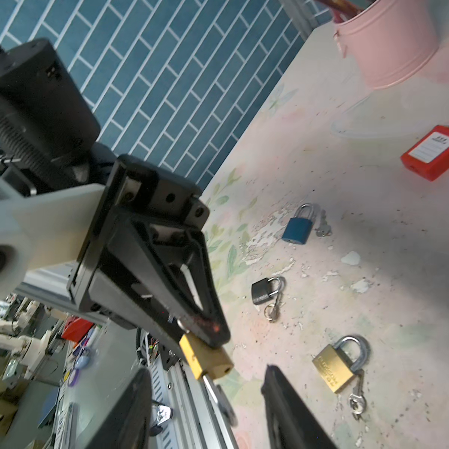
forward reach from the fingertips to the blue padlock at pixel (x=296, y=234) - 269 mm.
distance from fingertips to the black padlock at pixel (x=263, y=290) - 290 mm.
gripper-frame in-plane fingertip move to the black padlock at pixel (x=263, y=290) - Right: 91 mm and down: 147 mm.
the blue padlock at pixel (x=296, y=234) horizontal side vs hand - Right.
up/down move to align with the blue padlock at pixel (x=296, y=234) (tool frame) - Down: 79 mm.
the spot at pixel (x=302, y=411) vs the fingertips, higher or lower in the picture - Lower.
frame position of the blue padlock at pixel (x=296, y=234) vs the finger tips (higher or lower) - Higher.
